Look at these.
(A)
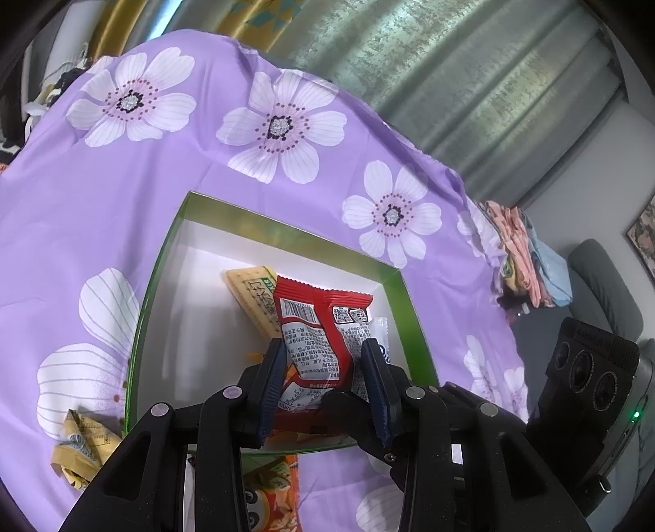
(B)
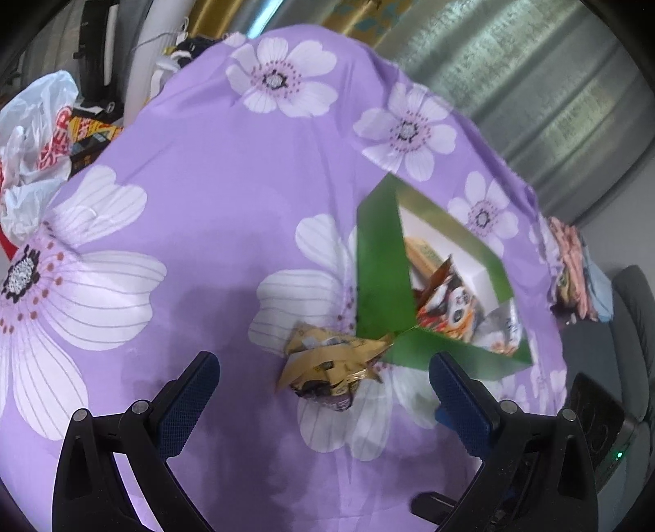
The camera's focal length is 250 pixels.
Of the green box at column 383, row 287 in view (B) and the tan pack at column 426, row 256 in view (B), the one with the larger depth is the tan pack.
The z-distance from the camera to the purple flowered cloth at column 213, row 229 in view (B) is 18 cm.
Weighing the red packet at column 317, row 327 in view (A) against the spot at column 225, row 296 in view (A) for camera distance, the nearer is the red packet at column 317, row 327 in view (A).
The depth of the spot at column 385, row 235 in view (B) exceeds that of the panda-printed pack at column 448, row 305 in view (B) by 4 cm.
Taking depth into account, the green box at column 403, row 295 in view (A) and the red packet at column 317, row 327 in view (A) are 21 cm apart.
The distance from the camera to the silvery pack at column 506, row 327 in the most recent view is 21 cm.
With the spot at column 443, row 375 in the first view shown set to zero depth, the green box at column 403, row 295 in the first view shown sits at -6 cm.
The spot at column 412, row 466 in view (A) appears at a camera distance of 5 cm.
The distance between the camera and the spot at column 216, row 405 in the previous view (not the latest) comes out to 7 cm.
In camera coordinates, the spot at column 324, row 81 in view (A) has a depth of 35 cm.
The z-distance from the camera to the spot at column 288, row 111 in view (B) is 36 cm.
